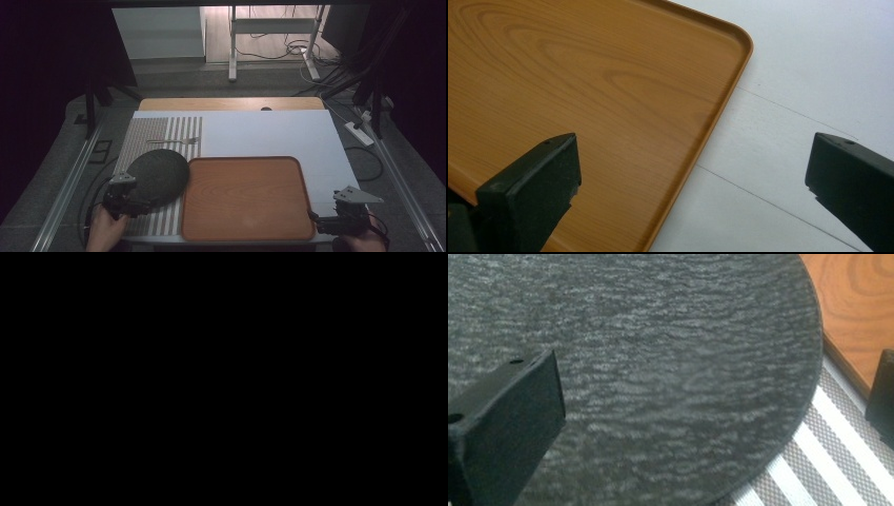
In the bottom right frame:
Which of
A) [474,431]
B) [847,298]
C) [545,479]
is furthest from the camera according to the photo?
[847,298]

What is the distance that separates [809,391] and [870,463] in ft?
0.18

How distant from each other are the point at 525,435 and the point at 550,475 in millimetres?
55

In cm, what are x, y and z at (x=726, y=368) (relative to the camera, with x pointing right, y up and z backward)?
(2.7, 0.6, -14.7)

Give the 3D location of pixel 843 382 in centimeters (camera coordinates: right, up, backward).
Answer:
(9.7, -0.1, -16.5)

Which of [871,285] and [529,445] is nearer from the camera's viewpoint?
[529,445]

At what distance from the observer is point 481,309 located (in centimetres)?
15.0

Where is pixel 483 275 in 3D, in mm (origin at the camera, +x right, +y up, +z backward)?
(-91, 51, -157)

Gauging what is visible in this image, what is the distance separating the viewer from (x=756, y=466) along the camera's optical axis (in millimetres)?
120

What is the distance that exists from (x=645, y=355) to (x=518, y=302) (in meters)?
0.07

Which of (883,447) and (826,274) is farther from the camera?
(826,274)

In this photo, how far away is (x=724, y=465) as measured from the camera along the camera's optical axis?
0.12 meters

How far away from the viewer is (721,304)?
0.16 meters

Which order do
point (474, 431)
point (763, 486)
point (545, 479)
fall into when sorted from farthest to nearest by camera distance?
point (763, 486)
point (545, 479)
point (474, 431)

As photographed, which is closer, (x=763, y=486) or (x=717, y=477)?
(x=717, y=477)

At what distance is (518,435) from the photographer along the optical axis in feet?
0.23

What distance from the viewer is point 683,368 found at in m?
0.15

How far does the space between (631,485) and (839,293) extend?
0.553 feet

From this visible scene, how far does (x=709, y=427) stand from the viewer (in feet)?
0.43

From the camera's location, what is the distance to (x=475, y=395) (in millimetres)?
64

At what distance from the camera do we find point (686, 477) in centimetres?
12.0

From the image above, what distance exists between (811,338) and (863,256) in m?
0.10

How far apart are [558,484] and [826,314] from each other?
169 millimetres
